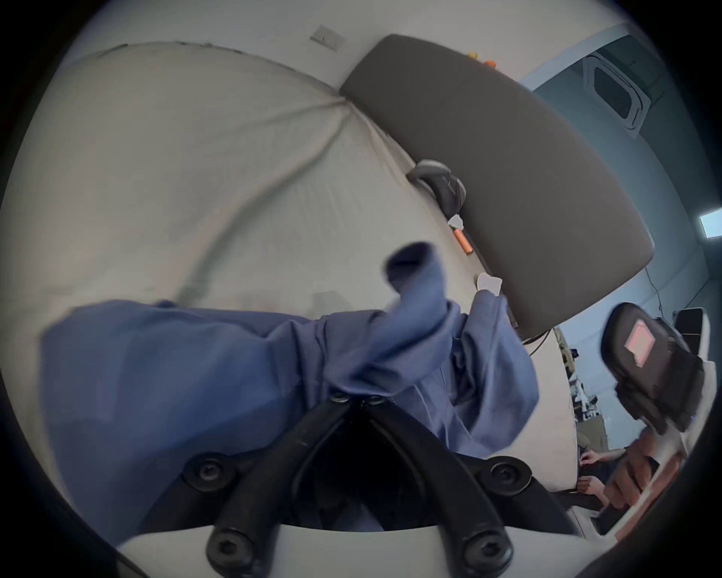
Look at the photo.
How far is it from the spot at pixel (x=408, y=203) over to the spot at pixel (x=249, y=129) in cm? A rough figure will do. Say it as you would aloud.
Twenty-nine centimetres.
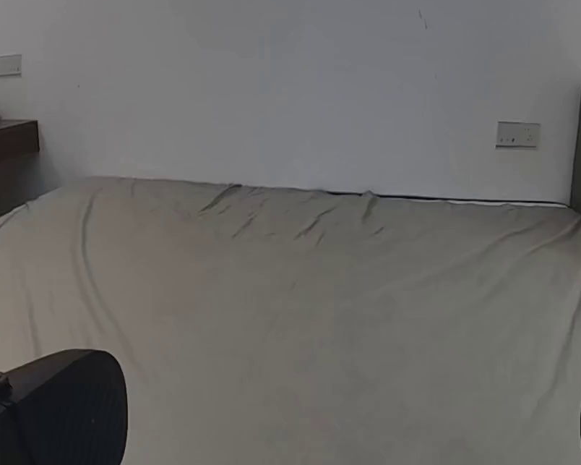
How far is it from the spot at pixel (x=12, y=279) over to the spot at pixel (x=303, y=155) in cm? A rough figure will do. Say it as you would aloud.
One hundred three centimetres.
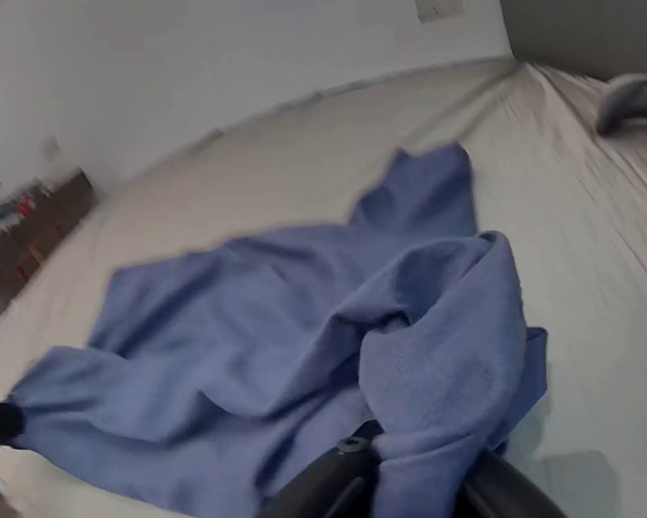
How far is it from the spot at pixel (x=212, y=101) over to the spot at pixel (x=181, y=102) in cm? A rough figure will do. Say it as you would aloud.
Fifteen centimetres.
